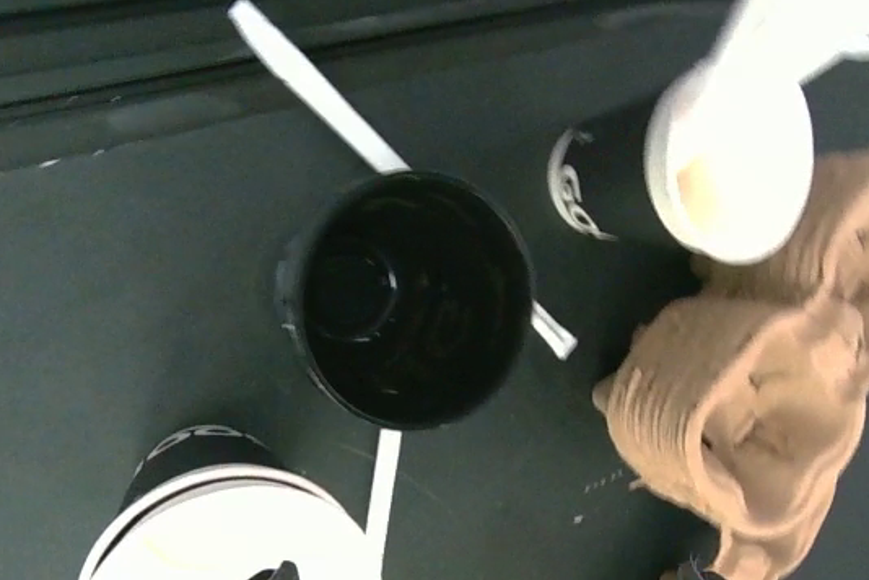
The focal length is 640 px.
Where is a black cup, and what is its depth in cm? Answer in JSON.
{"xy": [407, 292], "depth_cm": 30.5}
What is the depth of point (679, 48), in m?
0.383
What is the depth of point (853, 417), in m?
0.334
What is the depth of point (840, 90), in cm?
45.8
